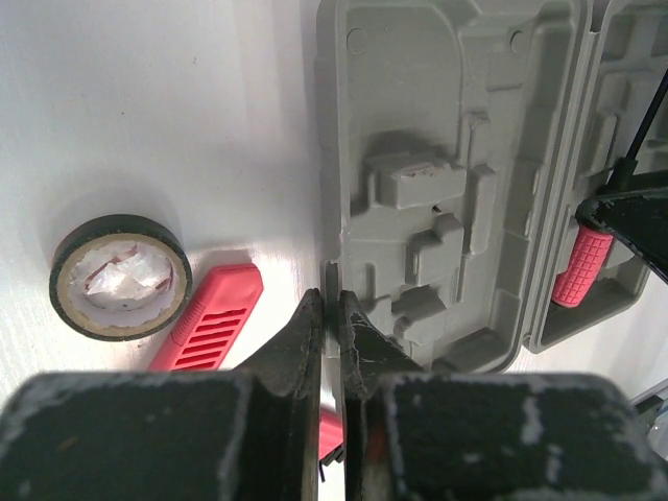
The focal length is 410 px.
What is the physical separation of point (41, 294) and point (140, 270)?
0.031 m

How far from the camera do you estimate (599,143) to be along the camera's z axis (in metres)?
0.209

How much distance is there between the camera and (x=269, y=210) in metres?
0.158

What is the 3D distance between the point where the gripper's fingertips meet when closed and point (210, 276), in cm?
4.6

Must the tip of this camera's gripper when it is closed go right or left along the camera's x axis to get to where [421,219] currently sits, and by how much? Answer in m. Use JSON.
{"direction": "right", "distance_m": 0.040}

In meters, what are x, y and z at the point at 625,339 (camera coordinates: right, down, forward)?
(0.273, 0.084, 0.379)

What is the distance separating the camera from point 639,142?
220mm

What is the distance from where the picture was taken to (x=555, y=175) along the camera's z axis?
19.7cm

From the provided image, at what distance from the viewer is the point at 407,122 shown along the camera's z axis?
164 millimetres

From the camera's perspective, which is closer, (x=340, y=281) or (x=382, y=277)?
(x=340, y=281)

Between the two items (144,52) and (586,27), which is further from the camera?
(586,27)

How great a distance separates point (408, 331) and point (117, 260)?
0.131 m

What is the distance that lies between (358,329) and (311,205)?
75 mm

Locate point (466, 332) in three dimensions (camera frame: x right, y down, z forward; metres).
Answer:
(0.078, 0.049, 0.245)

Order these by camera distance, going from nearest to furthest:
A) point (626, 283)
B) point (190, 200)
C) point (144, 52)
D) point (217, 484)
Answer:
point (217, 484) < point (144, 52) < point (190, 200) < point (626, 283)

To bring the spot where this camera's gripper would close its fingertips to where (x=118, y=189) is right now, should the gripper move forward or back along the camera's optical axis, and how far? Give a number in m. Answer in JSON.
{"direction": "back", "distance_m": 0.019}

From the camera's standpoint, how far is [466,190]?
190 millimetres

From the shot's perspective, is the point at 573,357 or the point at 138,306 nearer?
the point at 138,306

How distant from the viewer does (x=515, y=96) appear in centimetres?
18.6

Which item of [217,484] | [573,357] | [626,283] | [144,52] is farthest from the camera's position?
[573,357]

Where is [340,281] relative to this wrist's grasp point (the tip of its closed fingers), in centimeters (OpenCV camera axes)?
(0.4, -0.7, 1.1)

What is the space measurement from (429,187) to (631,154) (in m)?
0.141

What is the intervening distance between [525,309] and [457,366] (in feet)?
0.167

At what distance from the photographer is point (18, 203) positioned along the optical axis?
120 millimetres

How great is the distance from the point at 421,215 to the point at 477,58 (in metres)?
0.069

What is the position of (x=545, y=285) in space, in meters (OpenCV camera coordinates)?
(0.119, 0.020, 0.231)

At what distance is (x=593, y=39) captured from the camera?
17.6cm
